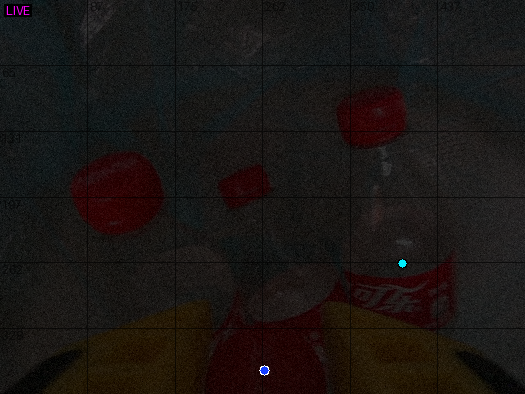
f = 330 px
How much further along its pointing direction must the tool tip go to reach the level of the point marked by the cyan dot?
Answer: 0.059 m
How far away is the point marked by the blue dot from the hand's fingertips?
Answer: 0.017 m
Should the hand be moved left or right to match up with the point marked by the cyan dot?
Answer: right
